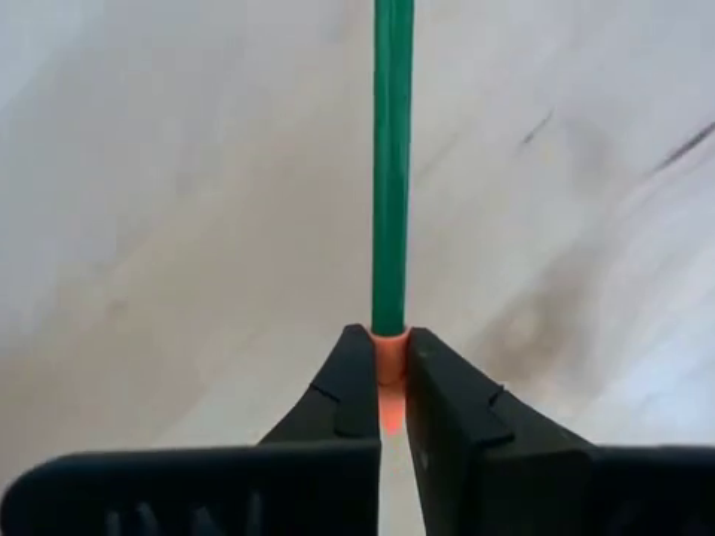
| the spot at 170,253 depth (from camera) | 0.140 m |
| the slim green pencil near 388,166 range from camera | 0.095 m |
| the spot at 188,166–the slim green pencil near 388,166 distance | 0.068 m |
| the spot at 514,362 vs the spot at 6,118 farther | The spot at 514,362 |
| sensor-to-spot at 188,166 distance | 0.136 m |
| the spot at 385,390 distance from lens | 0.091 m |
